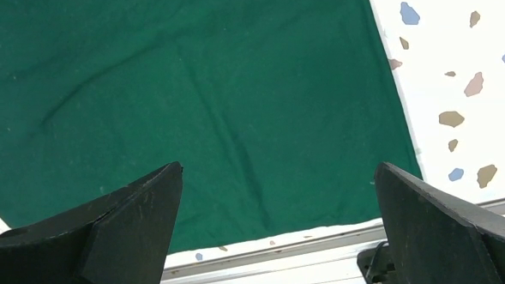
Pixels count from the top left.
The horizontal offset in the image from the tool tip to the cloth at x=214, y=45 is 6.2 centimetres to the left.
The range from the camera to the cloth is 32.1 centimetres.
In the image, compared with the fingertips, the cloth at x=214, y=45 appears higher.
